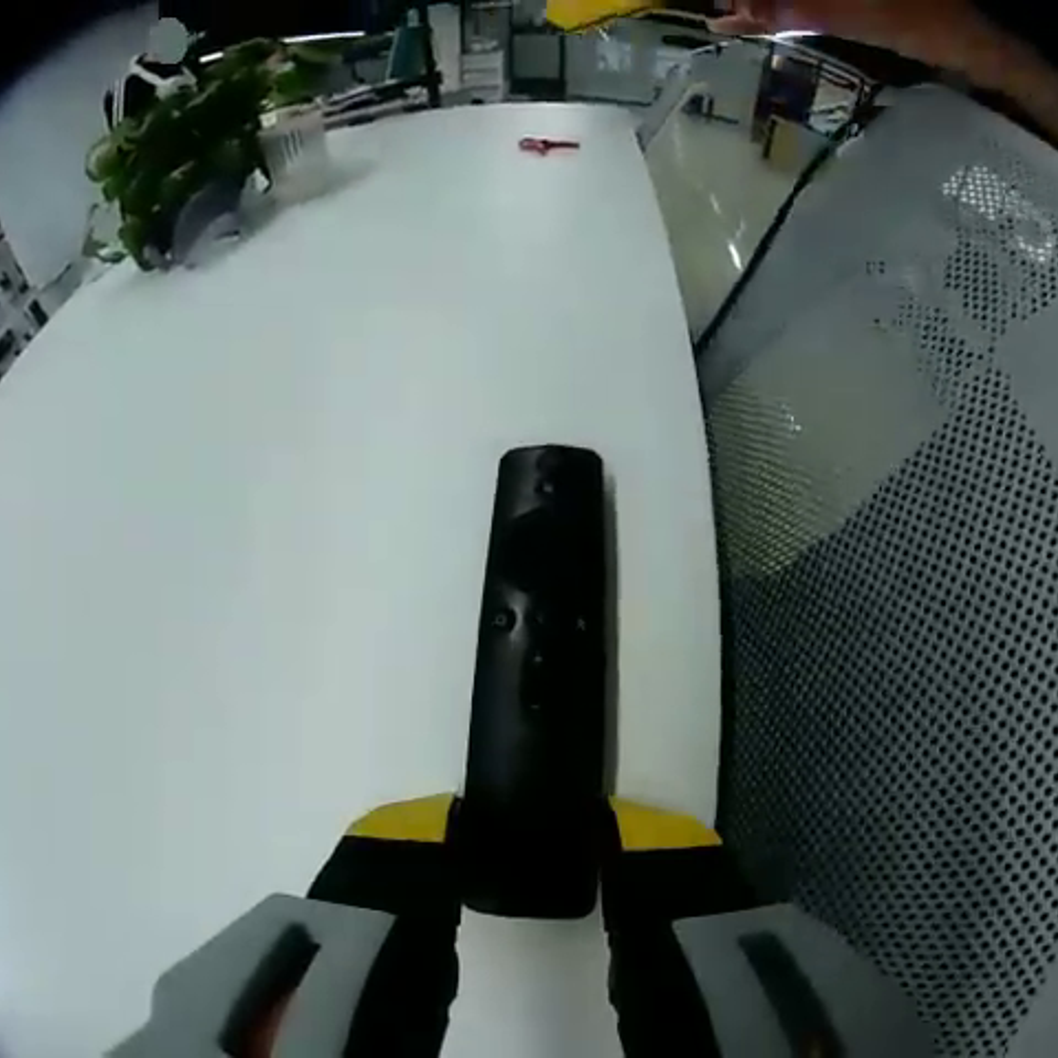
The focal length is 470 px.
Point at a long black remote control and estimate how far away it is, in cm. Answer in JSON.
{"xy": [527, 821], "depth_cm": 10.5}
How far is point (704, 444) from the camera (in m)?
0.185
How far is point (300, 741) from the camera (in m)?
0.135
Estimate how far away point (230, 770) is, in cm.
12.9
